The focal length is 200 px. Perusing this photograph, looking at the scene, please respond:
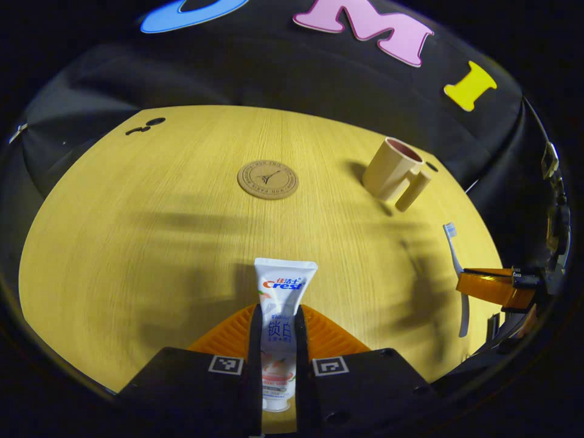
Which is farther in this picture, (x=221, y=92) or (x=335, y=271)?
(x=221, y=92)

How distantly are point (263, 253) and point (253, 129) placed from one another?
0.335m

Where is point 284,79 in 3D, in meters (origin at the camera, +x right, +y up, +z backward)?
(-0.013, 0.410, -0.383)

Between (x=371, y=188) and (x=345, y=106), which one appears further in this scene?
(x=345, y=106)

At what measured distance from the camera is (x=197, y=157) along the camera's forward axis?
279mm

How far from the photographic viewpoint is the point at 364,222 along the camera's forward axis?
0.266m

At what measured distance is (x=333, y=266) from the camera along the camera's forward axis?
207 millimetres

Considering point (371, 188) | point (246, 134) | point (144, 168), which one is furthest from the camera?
point (246, 134)

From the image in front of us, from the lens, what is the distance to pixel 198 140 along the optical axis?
31.4cm

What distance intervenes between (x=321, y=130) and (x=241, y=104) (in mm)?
247

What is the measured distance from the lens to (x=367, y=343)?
15.1 cm

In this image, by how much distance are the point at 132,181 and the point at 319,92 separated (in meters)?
0.499

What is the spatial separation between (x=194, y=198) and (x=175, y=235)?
0.064m

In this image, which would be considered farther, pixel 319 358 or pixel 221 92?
pixel 221 92

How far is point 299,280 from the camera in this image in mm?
117

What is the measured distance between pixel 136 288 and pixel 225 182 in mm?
190

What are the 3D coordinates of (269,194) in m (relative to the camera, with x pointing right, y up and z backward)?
(-0.029, 0.036, -0.256)

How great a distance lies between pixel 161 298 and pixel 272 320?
0.359ft

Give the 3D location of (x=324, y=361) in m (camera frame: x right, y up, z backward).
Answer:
(0.015, -0.068, -0.060)

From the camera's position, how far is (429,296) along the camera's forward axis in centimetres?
20.1

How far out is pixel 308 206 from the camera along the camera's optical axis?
0.261 metres

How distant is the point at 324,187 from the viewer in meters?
0.302

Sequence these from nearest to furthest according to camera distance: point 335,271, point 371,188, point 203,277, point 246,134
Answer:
point 203,277 → point 335,271 → point 371,188 → point 246,134
